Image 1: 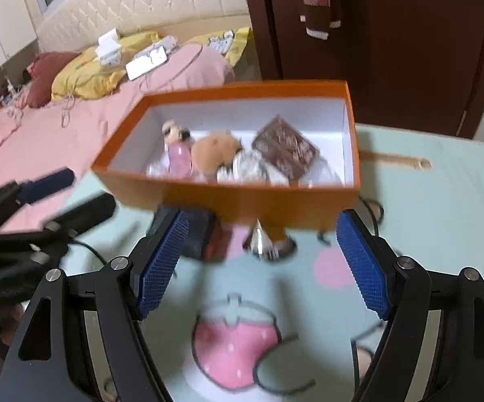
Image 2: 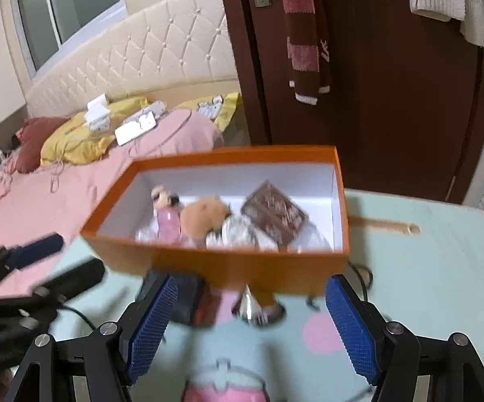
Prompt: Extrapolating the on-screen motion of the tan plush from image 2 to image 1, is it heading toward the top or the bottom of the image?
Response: the top

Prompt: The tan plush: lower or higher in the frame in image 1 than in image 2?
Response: higher

